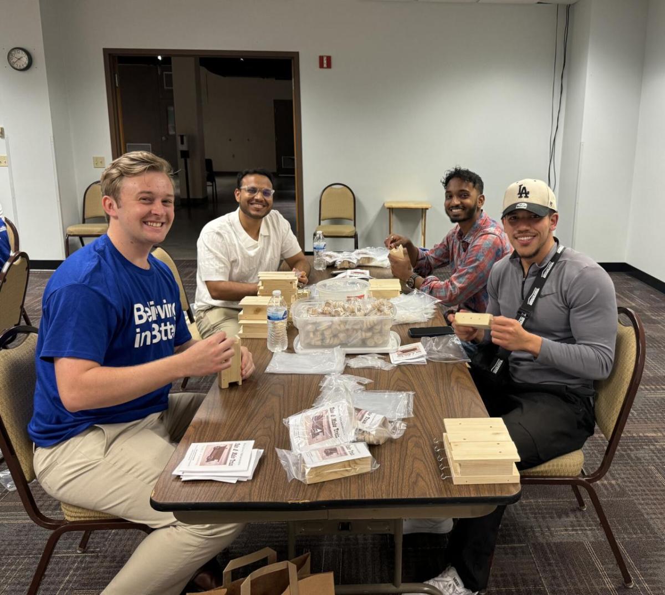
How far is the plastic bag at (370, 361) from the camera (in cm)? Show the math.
Edges: (346, 363), (395, 366)
Actual size ≈ 16.0 cm
Size in the image = √((395 - 346)² + (366 - 363)²) = 49 px
Focal length ≈ 560 px
Depth = focal length × actual size / size in the image = 560 × 16.0 / 49 = 182.9 cm
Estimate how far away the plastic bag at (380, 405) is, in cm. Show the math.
Edges: (353, 404), (413, 406)
Actual size ≈ 16.3 cm
Size in the image = √((413 - 353)² + (406 - 404)²) = 60 px
Depth = focal length × actual size / size in the image = 560 × 16.3 / 60 = 152.1 cm
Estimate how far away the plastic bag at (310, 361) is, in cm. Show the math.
Edges: (266, 367), (345, 360)
Actual size ≈ 25.3 cm
Size in the image = √((345 - 266)² + (367 - 360)²) = 79 px
Depth = focal length × actual size / size in the image = 560 × 25.3 / 79 = 179.3 cm
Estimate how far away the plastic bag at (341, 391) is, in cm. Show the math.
Edges: (320, 385), (371, 382)
Actual size ≈ 14.7 cm
Size in the image = √((371 - 320)² + (385 - 382)²) = 51 px
Depth = focal length × actual size / size in the image = 560 × 14.7 / 51 = 161.4 cm
